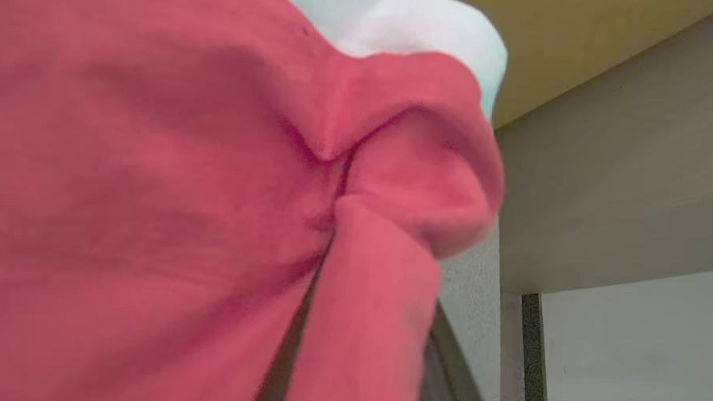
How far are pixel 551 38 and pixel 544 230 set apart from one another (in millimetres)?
237

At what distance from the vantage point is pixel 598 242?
1.615ft

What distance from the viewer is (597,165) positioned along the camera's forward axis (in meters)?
0.468

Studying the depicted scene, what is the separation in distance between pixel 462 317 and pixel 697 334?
50.0 centimetres

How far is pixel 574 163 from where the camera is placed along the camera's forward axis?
49.1cm

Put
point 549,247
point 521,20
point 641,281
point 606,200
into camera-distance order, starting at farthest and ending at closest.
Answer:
point 641,281, point 549,247, point 606,200, point 521,20

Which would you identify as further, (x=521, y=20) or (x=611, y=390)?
(x=611, y=390)

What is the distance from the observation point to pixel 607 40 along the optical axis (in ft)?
1.366

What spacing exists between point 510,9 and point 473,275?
0.285m

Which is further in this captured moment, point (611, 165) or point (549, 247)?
point (549, 247)

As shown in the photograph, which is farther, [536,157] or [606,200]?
[536,157]

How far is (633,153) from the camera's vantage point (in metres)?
0.437

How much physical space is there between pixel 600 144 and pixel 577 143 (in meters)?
0.028

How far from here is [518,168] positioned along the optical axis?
0.557 metres

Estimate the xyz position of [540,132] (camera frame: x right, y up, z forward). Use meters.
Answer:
(0.256, 0.095, 0.537)

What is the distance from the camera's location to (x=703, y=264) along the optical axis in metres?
0.509

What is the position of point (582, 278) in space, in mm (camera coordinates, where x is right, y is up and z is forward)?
(366, -126, 620)

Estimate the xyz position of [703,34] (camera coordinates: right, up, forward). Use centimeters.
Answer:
(37.1, 17.8, 39.7)

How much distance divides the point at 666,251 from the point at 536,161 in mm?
200

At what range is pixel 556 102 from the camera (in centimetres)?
52.2

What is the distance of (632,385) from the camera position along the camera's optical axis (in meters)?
0.569

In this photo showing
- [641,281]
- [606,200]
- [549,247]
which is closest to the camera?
[606,200]

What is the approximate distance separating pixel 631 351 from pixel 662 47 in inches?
17.49
